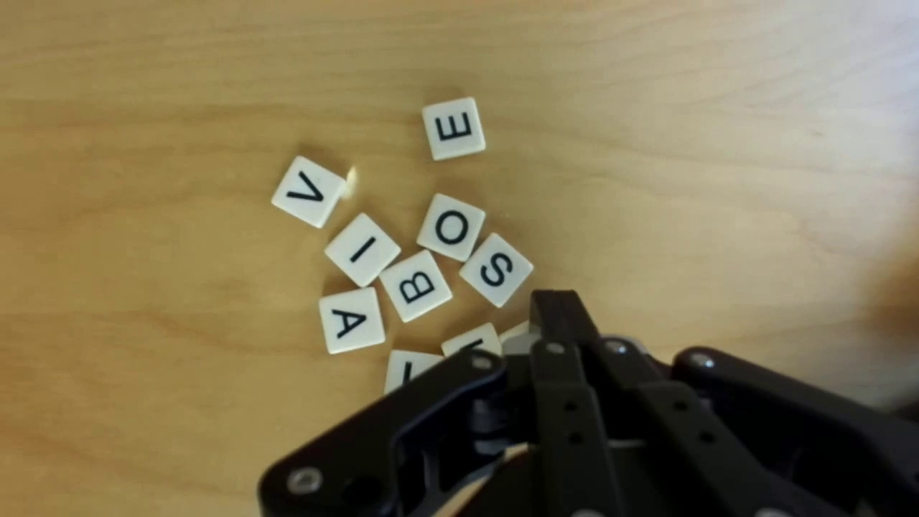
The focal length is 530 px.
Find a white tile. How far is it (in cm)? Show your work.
Position in the image: (451, 117)
Opposite edges: (447, 101), (460, 156)
Apparent size = √((460 − 447)² + (156 − 101)²) = 57 px
Actual size ≈ 1.9 cm
Distance = focal length × actual size ÷ apparent size = 530 × 1.9 ÷ 57 = 17.7 cm
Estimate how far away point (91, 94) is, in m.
0.18
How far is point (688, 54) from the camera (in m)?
0.19
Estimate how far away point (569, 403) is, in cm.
9.9
